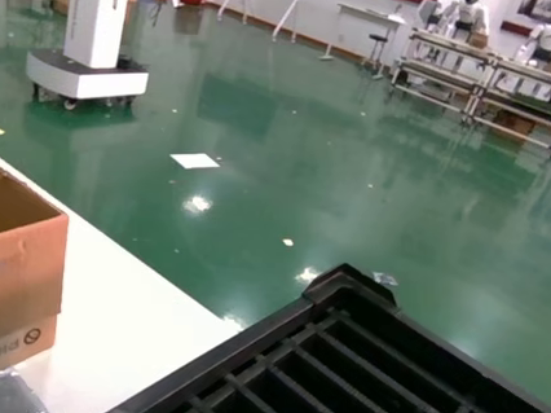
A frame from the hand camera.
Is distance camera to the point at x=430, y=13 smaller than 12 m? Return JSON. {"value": true}
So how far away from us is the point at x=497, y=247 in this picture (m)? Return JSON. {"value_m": 3.31}
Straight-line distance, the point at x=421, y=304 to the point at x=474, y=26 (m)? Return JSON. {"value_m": 5.16}
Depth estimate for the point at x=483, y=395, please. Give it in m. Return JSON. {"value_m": 0.46}
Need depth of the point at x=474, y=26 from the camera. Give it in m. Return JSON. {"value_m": 6.44}
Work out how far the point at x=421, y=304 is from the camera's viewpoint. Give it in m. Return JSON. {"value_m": 2.37}
